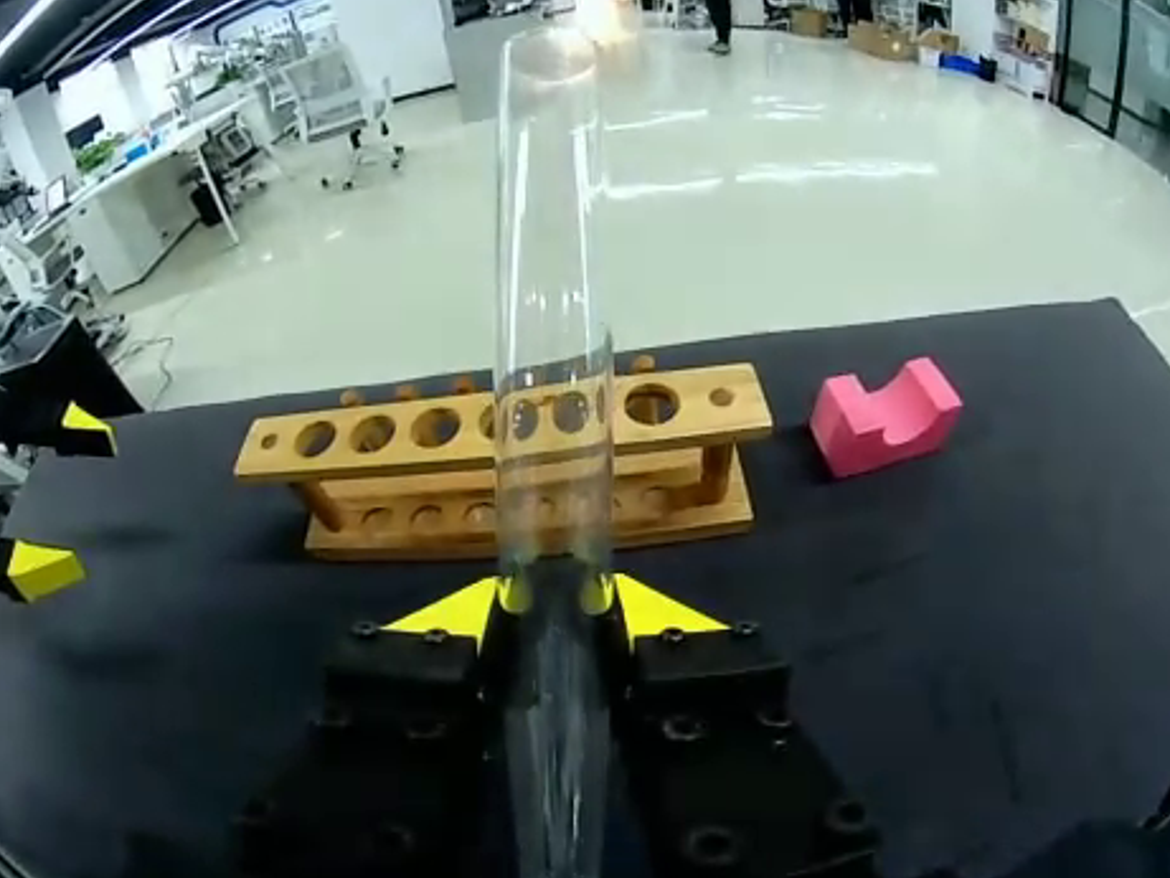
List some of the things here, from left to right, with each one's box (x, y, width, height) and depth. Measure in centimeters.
white desk: [69, 99, 180, 145], 230.8 cm
white office chair: [195, 117, 74, 94], 300.7 cm
wooden test tube rack: [233, 365, 539, 196], 27.4 cm
white office chair: [284, 43, 122, 147], 253.3 cm
cardboard box: [789, 8, 41, 30], 463.7 cm
pink plastic block: [810, 358, 152, 119], 24.1 cm
cardboard box: [848, 23, 68, 38], 406.2 cm

